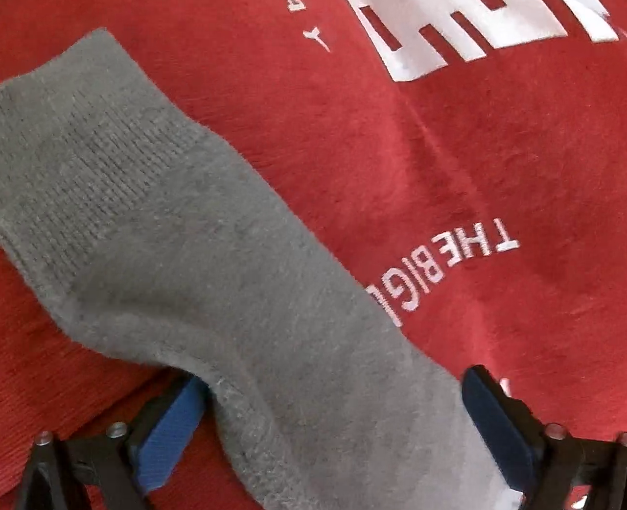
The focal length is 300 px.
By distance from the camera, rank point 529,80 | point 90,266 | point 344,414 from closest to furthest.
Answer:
point 90,266 → point 344,414 → point 529,80

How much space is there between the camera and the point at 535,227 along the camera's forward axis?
218mm

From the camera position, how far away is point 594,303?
0.195m

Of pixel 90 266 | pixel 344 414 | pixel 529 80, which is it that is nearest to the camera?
pixel 90 266

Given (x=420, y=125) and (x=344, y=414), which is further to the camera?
(x=420, y=125)

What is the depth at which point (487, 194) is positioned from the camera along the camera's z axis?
235 millimetres

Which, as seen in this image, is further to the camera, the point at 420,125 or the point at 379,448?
the point at 420,125

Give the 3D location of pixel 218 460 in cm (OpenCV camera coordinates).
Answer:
(-3.9, 7.8, 9.3)

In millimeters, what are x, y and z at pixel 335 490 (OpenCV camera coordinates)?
(8, 112, 112)

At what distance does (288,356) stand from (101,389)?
0.080 m

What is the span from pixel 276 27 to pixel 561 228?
28.5 centimetres

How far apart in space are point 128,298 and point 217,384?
44 mm

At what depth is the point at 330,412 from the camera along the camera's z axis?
12.9 cm

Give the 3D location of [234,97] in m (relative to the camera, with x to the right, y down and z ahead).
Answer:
(-0.042, -0.083, 0.139)

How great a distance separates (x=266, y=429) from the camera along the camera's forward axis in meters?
0.103

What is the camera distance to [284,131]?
161 millimetres

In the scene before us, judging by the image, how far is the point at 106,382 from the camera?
0.270 ft

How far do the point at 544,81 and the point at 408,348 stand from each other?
259 mm

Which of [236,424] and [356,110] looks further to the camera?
[356,110]

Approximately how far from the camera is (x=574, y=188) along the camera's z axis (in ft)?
0.615

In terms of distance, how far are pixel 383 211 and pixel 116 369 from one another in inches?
7.27

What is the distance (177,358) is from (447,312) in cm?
21.4

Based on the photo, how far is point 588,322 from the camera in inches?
7.94
